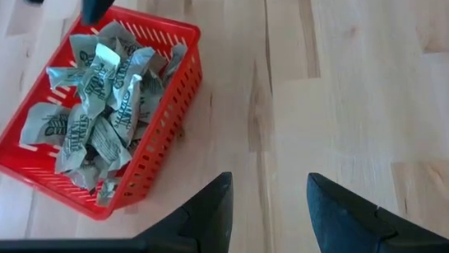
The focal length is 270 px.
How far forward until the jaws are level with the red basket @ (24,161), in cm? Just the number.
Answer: 9.0
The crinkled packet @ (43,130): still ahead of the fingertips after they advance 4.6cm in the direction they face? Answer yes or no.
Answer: yes
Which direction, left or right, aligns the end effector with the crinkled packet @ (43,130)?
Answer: left
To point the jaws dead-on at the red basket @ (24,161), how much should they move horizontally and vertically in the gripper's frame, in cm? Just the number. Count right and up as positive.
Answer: (-18.5, -3.2)
